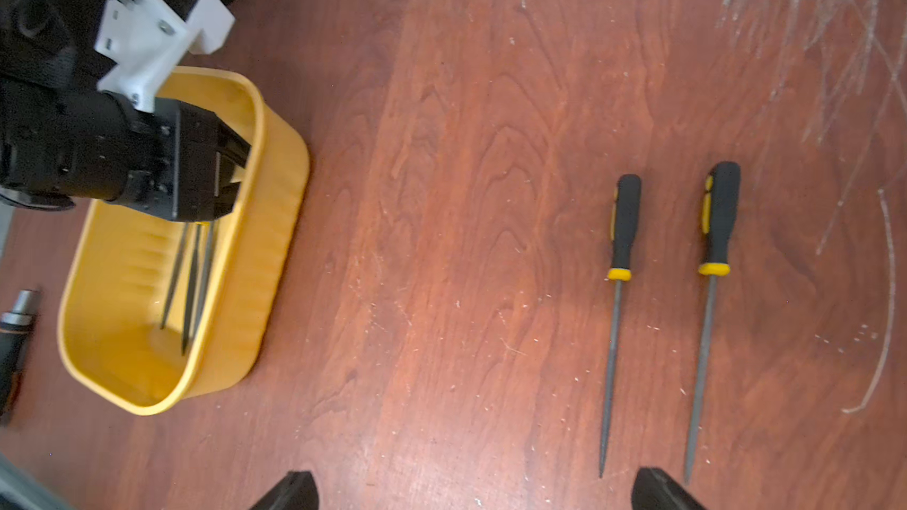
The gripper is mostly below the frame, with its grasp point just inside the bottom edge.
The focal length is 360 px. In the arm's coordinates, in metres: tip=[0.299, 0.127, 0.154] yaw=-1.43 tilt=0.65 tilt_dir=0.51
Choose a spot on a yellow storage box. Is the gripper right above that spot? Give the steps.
Yellow storage box: pixel (124, 358)
Where the gripper would land: (539, 405)
Error right in the picture ≈ -0.360 m
Error up in the picture ≈ 0.024 m
Picture right, in the arm's axes = (cos(yaw), sin(yaw)) = (cos(-1.43), sin(-1.43)) = (0.140, -0.990)
Picture up, in the arm's axes = (-sin(yaw), cos(yaw)) = (0.990, 0.140)
Move = error right × picture right + error up × picture up = -0.360 × (0.140, -0.990) + 0.024 × (0.990, 0.140) = (-0.027, 0.360) m
Target = tip + move = (0.299, 0.127) + (-0.027, 0.360) = (0.272, 0.487) m
Length of the move = √((-0.027)² + 0.360²) = 0.361 m
Lined up (within 0.02 m)? 0.361 ≥ 0.02, so no
